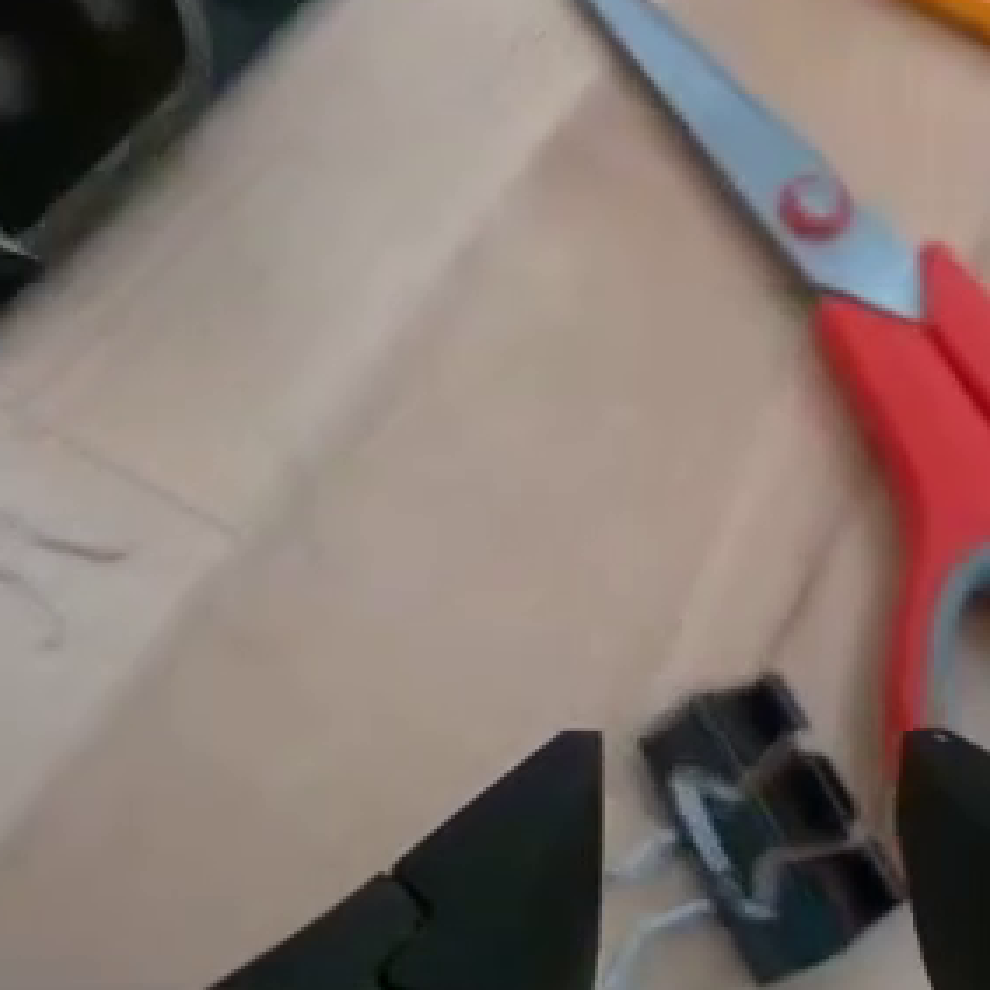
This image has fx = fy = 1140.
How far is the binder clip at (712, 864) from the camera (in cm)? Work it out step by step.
Actual size: about 3.2 cm
Opposite edges: (647, 735), (771, 982)
Size in the image = sqrt((771 - 647)^2 + (982 - 735)^2) = 276 px
Depth = focal length * actual size / size in the image = 1140 * 3.2 / 276 = 13.2 cm
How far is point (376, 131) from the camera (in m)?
0.17
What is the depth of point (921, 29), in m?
0.20
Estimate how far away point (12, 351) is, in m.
0.15
